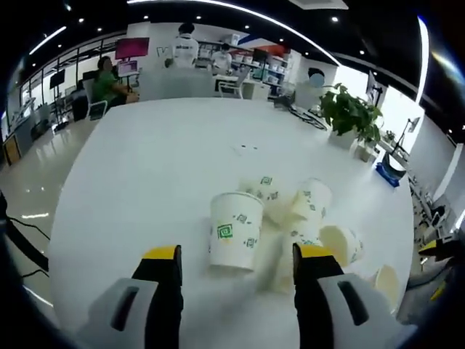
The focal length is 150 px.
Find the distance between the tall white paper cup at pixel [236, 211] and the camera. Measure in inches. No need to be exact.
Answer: The camera is 6 in from the tall white paper cup at pixel [236, 211].
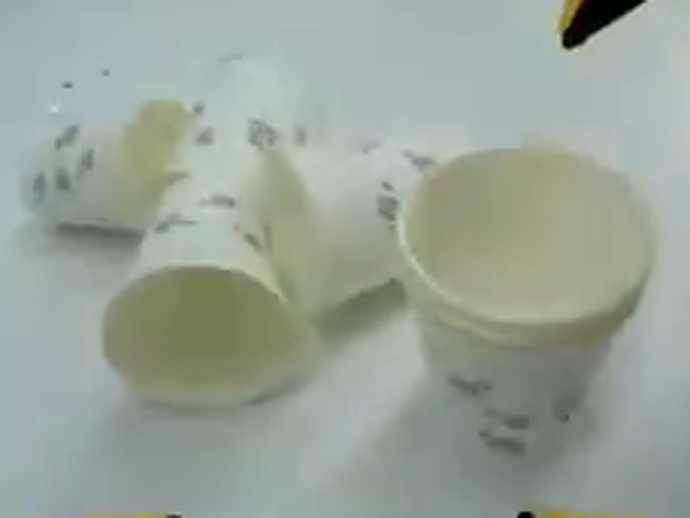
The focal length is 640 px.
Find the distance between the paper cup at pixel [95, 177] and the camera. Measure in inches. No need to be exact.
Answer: The camera is 12 in from the paper cup at pixel [95, 177].
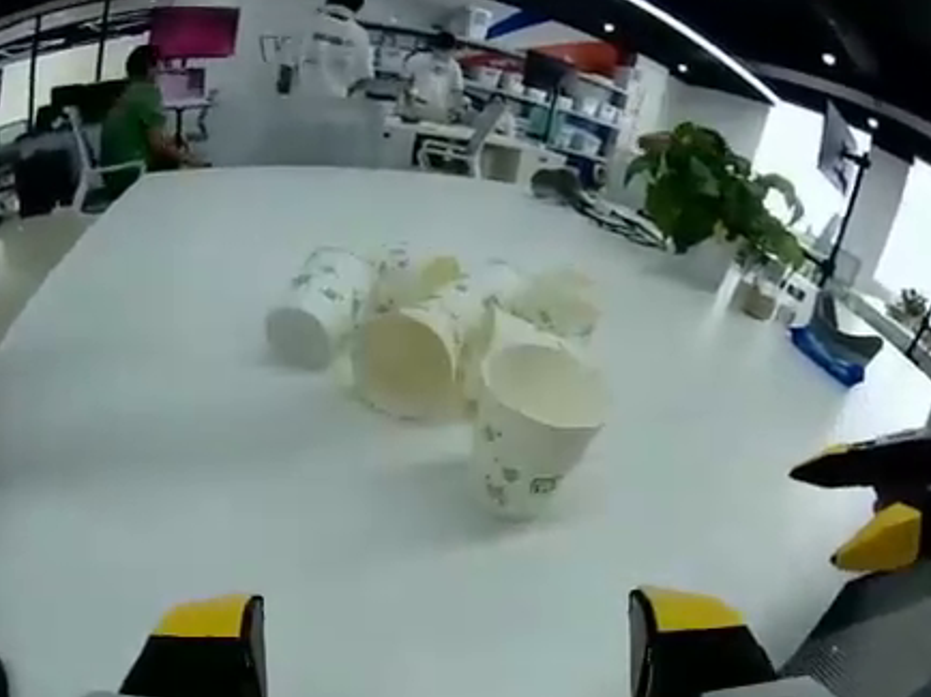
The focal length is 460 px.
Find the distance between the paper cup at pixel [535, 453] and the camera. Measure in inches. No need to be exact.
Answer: The camera is 9 in from the paper cup at pixel [535, 453].
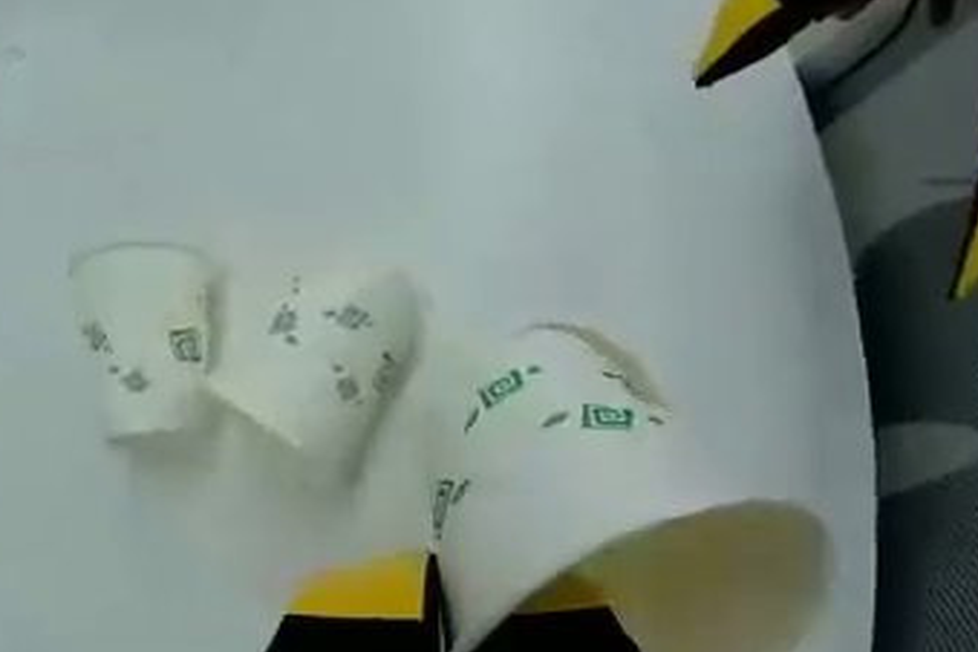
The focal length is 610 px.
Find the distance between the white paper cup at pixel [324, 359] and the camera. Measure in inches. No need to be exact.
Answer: The camera is 9 in from the white paper cup at pixel [324, 359].
